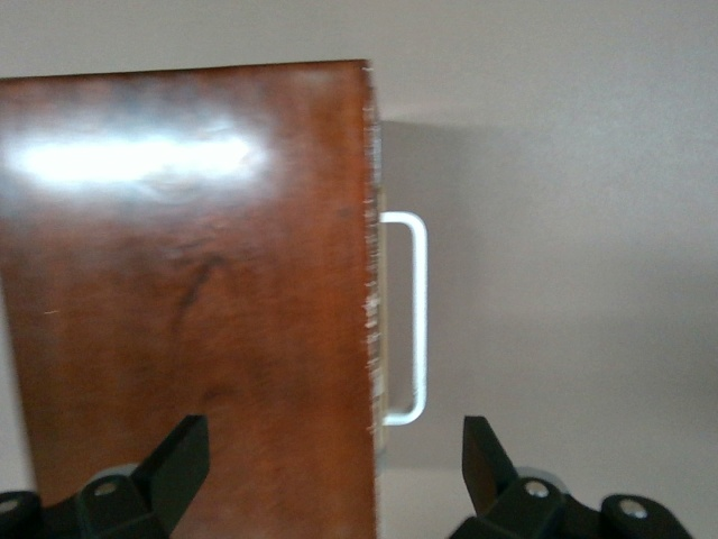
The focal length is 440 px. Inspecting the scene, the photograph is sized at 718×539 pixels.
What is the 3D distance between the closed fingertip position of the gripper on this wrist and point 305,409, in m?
0.131

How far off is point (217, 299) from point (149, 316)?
0.049 meters

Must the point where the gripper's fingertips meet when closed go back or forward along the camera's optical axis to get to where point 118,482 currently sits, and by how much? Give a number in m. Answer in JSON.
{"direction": "back", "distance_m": 0.055}

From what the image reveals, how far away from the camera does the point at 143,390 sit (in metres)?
0.298

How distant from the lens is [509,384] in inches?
19.53

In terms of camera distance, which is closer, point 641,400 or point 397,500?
point 641,400

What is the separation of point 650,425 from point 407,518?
0.305 meters

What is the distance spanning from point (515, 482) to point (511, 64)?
438mm

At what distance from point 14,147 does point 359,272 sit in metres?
0.235

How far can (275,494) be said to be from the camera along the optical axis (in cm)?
30.3

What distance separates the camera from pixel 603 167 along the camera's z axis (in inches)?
17.61

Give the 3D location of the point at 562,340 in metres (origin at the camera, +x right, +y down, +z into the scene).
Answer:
(0.223, 0.074, 0.482)

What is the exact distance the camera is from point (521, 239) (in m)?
0.467

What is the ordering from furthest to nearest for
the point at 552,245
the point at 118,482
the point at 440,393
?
the point at 440,393 → the point at 552,245 → the point at 118,482

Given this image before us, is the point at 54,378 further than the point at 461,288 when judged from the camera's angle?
No

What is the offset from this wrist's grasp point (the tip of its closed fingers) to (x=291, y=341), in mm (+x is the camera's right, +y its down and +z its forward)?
(-36, -19, 118)

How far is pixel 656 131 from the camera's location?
0.437 m

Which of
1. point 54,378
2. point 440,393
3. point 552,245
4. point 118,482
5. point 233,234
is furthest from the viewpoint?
point 440,393

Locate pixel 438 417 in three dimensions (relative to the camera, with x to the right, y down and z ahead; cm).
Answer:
(8.9, 16.7, 51.0)

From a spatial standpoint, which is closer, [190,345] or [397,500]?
[190,345]

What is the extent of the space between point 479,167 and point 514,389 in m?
0.252

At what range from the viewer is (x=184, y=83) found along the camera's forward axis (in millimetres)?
261

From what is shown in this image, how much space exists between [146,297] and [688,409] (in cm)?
56.2

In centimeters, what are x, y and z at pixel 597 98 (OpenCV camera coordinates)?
(23.8, -17.8, 43.6)

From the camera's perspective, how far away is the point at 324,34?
447 mm

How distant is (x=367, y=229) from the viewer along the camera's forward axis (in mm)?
266

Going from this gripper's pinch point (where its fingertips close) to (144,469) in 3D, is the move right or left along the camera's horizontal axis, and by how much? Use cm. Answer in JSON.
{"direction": "left", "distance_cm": 4.8}
